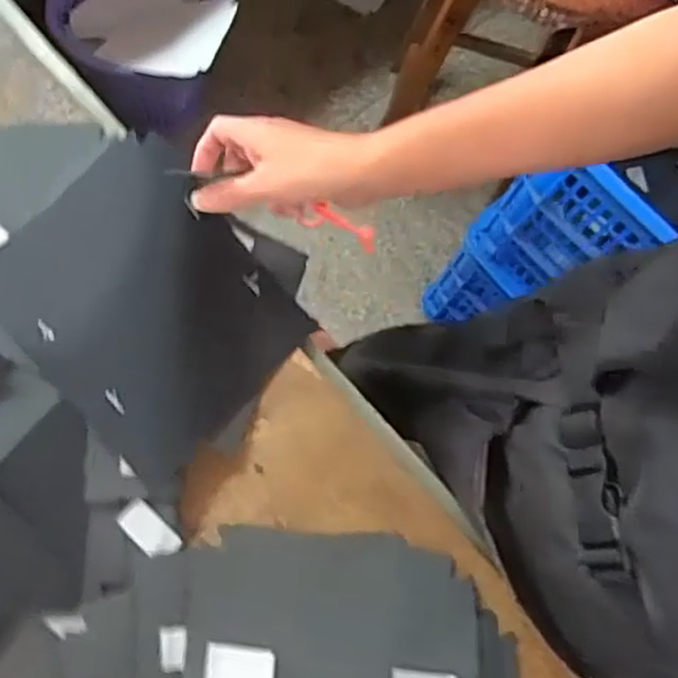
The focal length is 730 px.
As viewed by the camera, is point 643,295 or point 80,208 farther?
point 80,208

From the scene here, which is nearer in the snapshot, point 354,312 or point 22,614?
point 22,614

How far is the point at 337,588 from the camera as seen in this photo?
0.455m

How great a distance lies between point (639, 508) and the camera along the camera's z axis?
0.362 meters

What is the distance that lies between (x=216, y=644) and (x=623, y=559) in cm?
22.1

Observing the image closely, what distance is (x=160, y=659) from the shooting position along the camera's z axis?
1.392 ft

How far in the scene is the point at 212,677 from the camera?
0.421 metres

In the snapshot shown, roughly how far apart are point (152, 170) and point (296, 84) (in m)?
1.067

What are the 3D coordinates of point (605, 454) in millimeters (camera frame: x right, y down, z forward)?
(128, 55, 391)

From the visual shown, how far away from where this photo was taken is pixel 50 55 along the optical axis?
0.556 meters

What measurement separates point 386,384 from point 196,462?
7.61 inches

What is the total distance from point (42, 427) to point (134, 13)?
3.334 feet

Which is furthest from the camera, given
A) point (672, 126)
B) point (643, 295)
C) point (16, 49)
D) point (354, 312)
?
point (354, 312)

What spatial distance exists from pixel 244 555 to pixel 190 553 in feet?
0.107

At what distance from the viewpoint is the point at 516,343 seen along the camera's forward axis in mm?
514

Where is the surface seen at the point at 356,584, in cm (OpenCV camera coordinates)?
(0.7, 14.6, 45.9)

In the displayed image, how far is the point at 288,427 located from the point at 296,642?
126mm

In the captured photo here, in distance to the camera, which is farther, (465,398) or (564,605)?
(465,398)

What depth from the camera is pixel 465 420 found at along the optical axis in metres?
0.492

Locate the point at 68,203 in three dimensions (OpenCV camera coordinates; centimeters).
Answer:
(-19.3, -9.7, 49.1)

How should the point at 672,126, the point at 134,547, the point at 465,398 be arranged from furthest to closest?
the point at 465,398 → the point at 134,547 → the point at 672,126

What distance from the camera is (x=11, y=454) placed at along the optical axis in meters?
0.427

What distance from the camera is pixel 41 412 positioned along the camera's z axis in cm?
43.6
